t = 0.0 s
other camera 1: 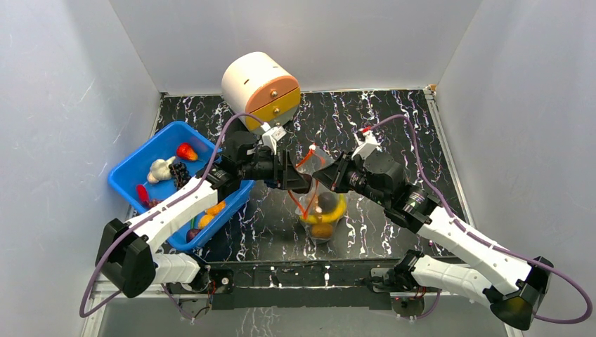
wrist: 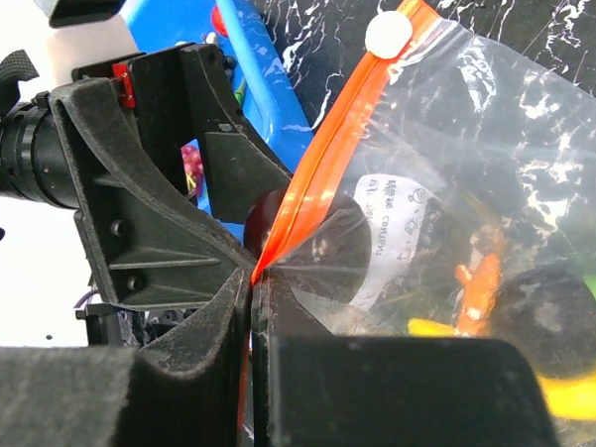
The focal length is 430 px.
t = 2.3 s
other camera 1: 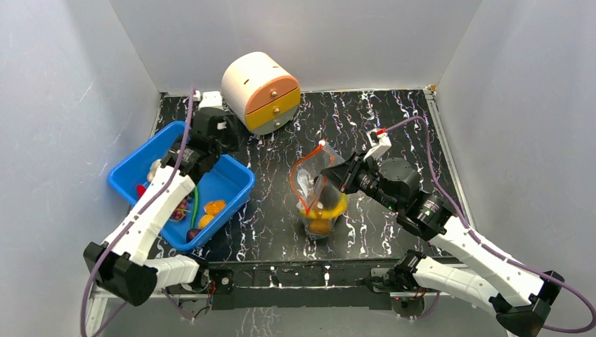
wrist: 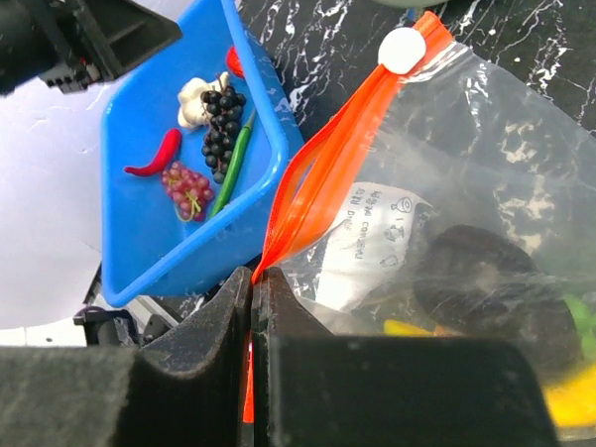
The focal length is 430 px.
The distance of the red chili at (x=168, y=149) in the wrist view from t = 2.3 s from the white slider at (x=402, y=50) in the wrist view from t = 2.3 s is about 62 centimetres.
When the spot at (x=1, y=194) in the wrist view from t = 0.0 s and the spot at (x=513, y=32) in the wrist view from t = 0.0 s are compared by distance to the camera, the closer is the spot at (x=1, y=194) in the wrist view from t = 0.0 s.
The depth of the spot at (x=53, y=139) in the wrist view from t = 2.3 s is 68 centimetres.
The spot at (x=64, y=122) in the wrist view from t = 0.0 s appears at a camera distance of 15 centimetres.
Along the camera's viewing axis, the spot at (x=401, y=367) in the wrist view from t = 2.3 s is 3 centimetres out.
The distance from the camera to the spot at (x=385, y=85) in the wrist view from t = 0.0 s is 16 centimetres.
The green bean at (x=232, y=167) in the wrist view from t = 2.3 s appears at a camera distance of 61 centimetres.
